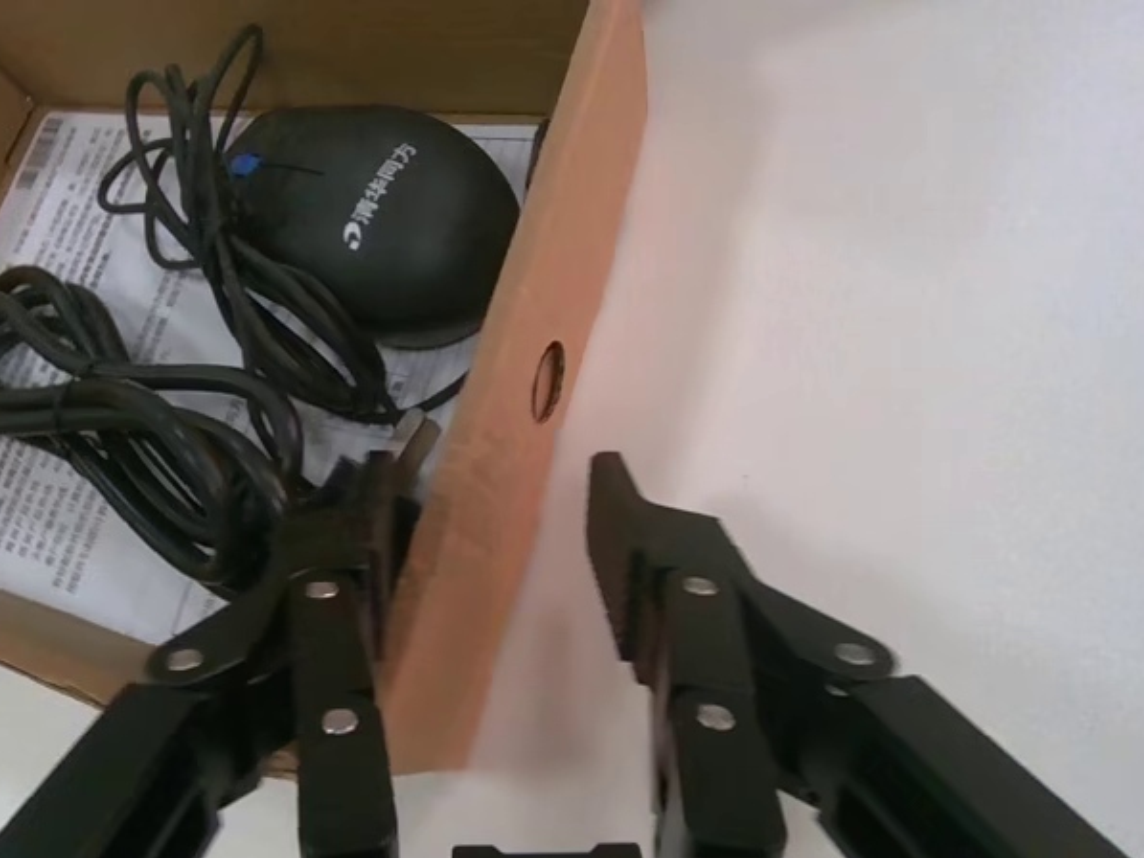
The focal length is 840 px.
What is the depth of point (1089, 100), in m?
0.189
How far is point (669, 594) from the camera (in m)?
0.115
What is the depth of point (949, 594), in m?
0.174
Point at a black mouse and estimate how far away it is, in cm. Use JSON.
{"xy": [376, 196], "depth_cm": 20.3}
